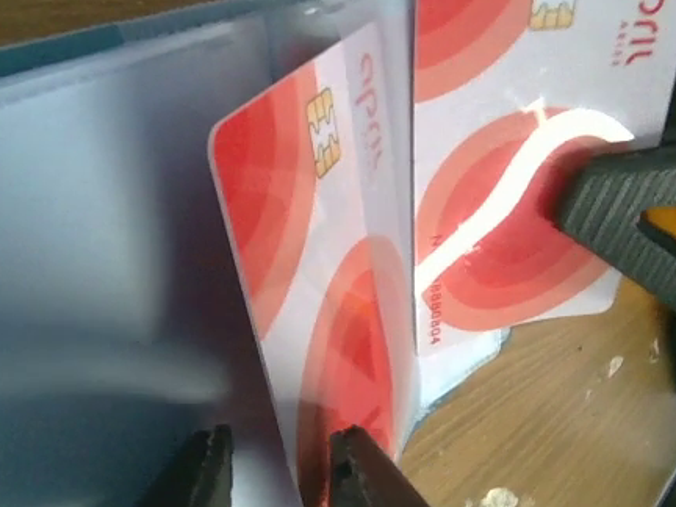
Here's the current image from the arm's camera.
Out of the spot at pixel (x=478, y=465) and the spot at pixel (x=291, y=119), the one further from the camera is the spot at pixel (x=478, y=465).
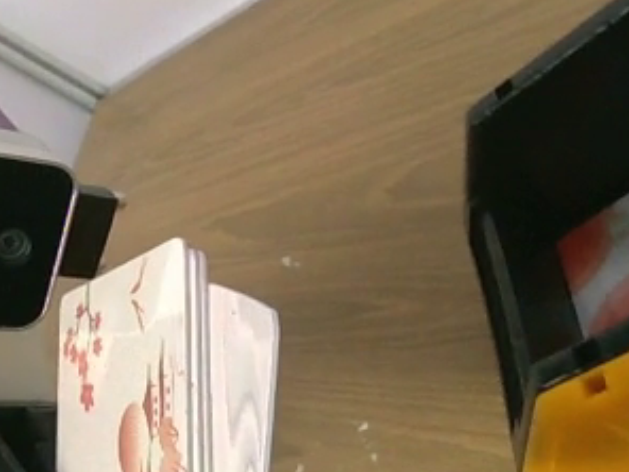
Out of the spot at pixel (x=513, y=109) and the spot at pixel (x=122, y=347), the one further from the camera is the spot at pixel (x=513, y=109).
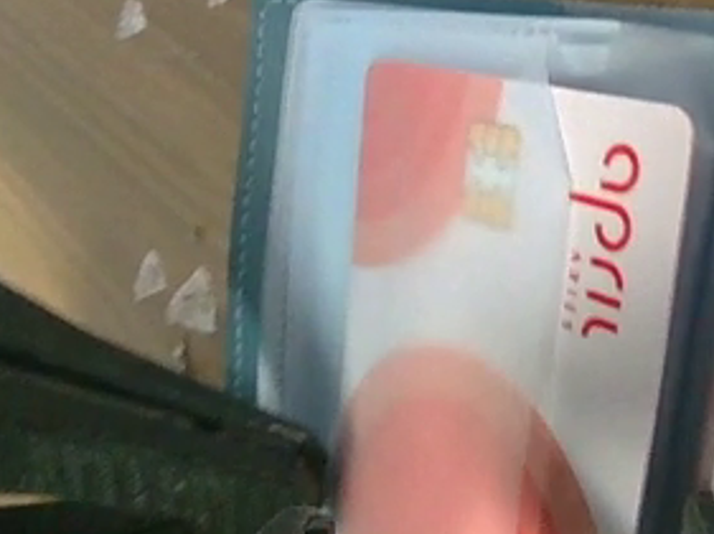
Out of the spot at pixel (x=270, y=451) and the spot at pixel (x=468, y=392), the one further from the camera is the spot at pixel (x=270, y=451).
